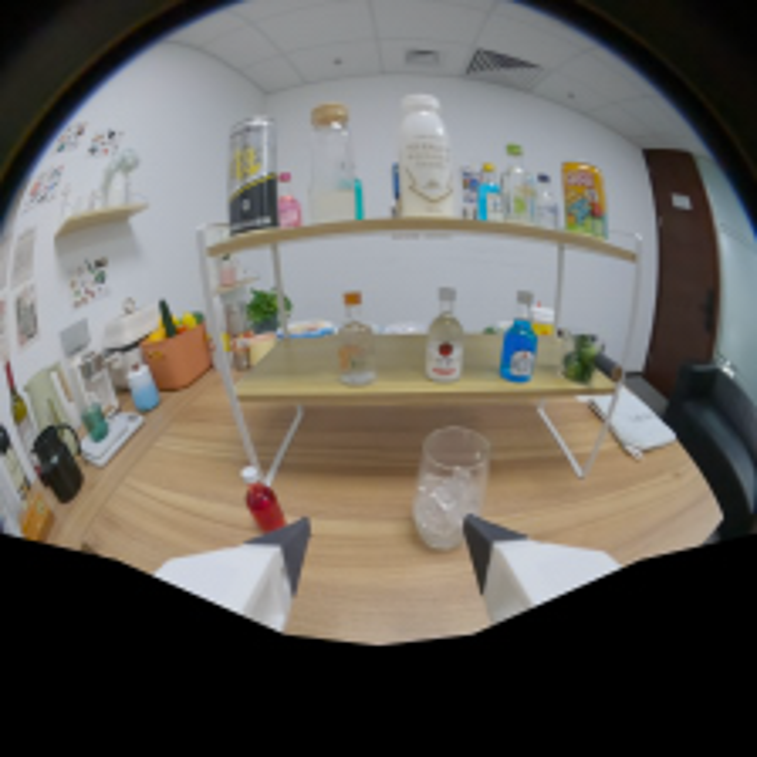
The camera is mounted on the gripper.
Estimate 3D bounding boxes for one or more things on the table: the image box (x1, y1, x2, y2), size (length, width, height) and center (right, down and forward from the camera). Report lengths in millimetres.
clear glass with ice: [412, 426, 490, 551]; [68, 67, 135]; [71, 124, 280] mm

